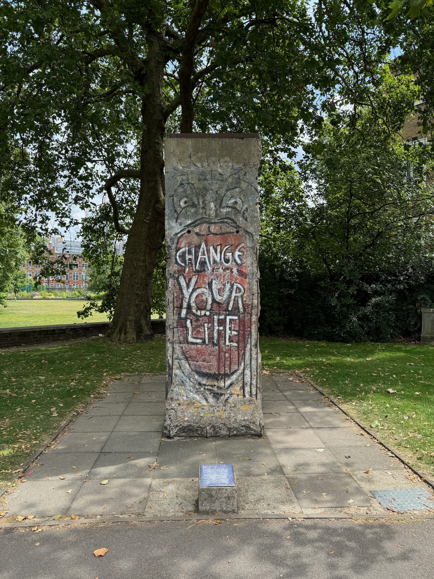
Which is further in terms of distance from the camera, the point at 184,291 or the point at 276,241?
the point at 276,241

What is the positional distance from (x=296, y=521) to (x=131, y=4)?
957cm

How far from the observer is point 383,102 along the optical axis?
40.8ft

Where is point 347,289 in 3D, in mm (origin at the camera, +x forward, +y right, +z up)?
(14070, 4290, -5)

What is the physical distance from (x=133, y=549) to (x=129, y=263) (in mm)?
10468

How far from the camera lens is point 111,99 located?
34.8 ft

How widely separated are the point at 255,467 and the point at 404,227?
426 inches

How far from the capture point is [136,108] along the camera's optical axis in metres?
14.0

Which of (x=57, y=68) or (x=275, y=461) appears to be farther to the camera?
(x=57, y=68)

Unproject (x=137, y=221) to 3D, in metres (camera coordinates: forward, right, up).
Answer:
(13.09, -2.44, 2.07)

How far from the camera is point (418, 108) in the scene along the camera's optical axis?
33.2ft

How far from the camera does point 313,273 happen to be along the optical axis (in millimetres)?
14750

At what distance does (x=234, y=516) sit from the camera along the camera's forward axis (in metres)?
3.70

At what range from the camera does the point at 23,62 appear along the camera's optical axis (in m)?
9.52

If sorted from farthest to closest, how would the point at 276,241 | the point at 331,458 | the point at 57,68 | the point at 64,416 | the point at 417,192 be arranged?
the point at 276,241 > the point at 417,192 > the point at 57,68 > the point at 64,416 > the point at 331,458

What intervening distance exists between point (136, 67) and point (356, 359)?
1000cm

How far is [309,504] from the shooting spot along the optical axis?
388 centimetres

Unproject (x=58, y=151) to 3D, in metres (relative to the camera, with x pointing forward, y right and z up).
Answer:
(13.11, -4.88, 4.24)

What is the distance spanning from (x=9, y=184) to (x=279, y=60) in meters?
8.70

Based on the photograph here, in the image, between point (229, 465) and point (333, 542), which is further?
point (229, 465)

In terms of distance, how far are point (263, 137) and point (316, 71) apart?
2769 millimetres

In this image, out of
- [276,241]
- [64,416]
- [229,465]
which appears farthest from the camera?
[276,241]

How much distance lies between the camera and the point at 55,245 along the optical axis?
2102 cm
